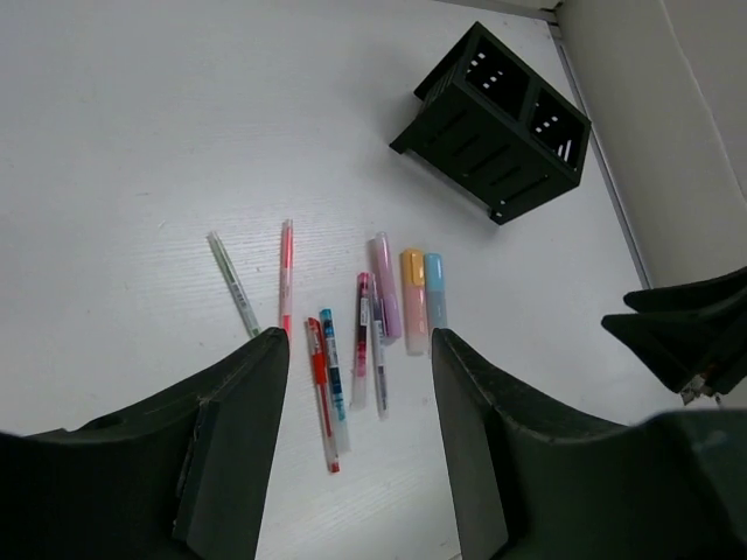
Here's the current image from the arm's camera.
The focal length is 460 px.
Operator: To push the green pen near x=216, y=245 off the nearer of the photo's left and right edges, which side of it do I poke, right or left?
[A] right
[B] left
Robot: A
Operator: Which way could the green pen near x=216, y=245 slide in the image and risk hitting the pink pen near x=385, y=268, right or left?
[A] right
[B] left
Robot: A
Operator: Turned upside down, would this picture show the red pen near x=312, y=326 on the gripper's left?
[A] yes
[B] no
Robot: B
